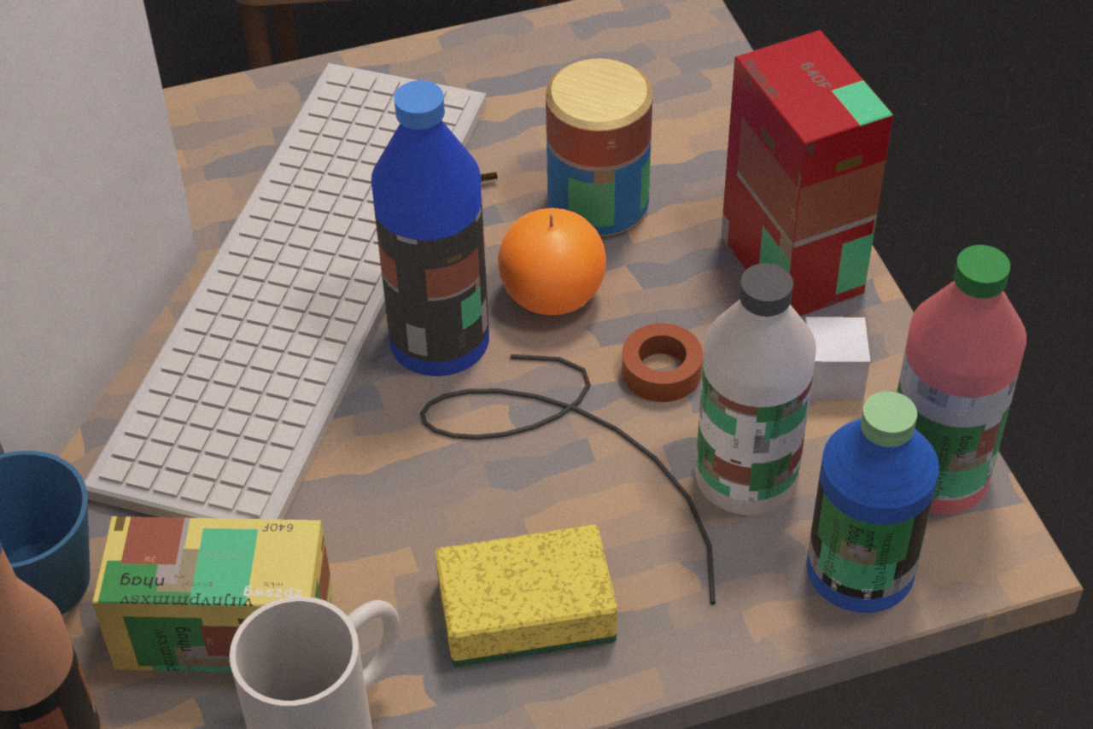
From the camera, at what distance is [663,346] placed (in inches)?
51.12

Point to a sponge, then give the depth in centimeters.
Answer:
[526,595], 113.5 centimeters

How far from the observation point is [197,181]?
1.424 meters

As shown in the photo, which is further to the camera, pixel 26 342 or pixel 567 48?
pixel 567 48

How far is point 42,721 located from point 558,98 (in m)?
0.551

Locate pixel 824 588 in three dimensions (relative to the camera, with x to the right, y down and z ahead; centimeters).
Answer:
(16.9, 13.7, 116.5)

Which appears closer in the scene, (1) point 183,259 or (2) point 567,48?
(1) point 183,259

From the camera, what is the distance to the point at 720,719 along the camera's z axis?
6.978 feet

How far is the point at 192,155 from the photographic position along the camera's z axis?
1.442m

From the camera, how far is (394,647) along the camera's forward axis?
110.5cm

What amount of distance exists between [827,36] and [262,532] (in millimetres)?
1965

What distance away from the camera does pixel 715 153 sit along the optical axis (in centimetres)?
143.5

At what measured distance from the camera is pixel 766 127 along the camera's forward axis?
124.2 centimetres

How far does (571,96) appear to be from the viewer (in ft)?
4.311

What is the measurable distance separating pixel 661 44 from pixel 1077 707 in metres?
1.013

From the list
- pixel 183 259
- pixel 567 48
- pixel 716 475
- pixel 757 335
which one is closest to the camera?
pixel 757 335

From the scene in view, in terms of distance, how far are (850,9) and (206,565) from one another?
2.058 metres

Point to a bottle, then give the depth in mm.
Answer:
[964, 374], 1111 mm

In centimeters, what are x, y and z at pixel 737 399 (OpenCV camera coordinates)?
(11.3, 2.0, 113.3)
